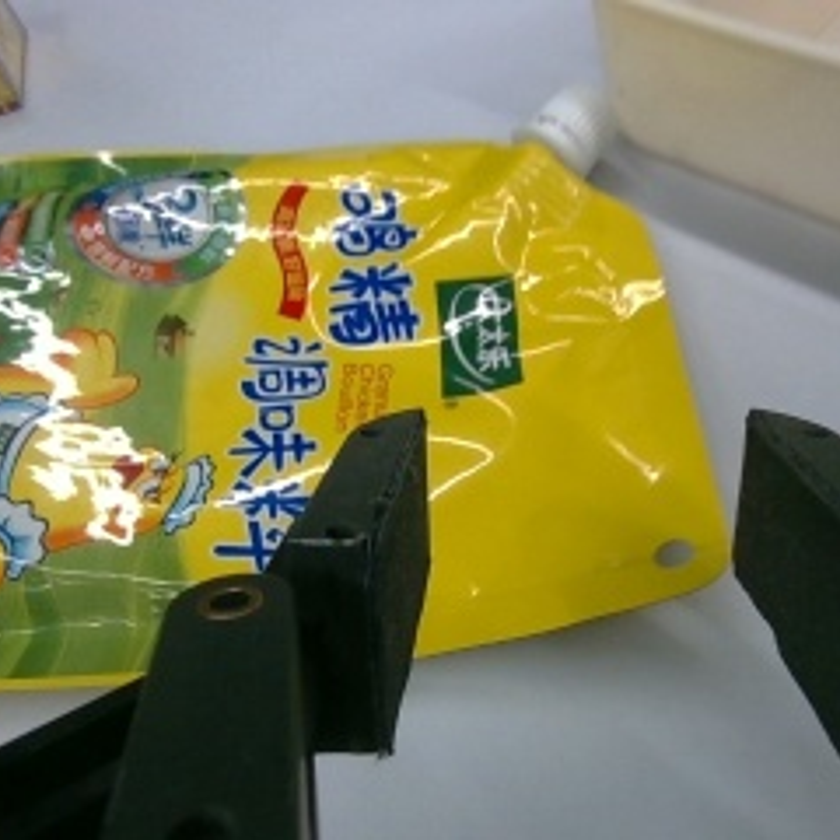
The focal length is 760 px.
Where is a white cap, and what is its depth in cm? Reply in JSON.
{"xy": [568, 127], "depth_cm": 19.3}
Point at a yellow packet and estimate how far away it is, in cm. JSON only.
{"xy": [85, 376], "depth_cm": 16.9}
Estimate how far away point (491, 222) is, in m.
0.190
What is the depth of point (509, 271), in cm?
18.5
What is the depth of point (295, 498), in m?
0.158
